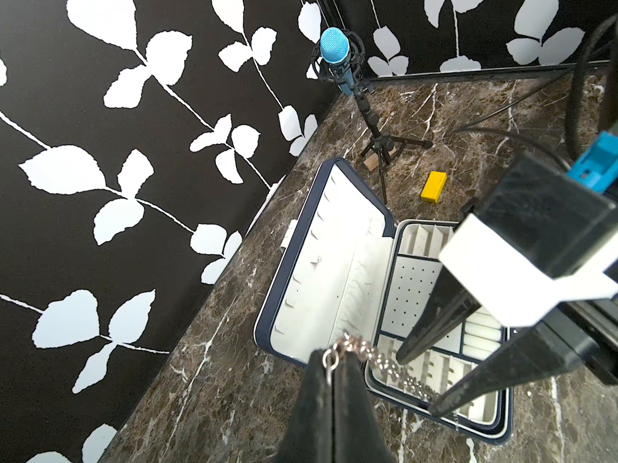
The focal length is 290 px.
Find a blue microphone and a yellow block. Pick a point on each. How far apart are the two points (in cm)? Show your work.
Blue microphone: at (336, 53), depth ≈ 47.8 cm
Yellow block: at (432, 190), depth ≈ 54.6 cm
Gap in the image plane ≈ 28.0 cm
Depth gap = 54.6 − 47.8 = 6.8 cm
Total distance = √(gap in the image plane² + depth gap²) = √(28.0² + 6.8²) = 28.8 cm
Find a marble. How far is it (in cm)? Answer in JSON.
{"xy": [213, 408], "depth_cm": 51.1}
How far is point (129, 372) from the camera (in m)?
0.597
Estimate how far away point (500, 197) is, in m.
0.093
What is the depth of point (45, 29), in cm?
42.1
